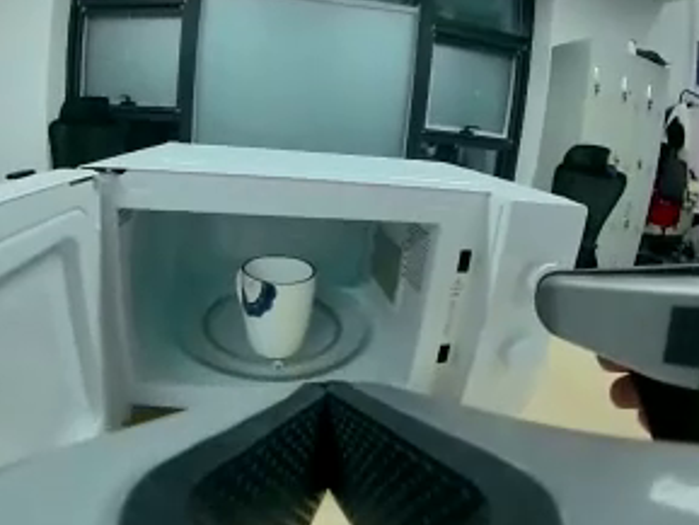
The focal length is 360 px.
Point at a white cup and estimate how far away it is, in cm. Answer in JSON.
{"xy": [274, 308], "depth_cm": 35.1}
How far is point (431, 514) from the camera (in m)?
0.065
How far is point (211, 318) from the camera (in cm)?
44.5
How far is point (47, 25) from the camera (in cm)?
199.4
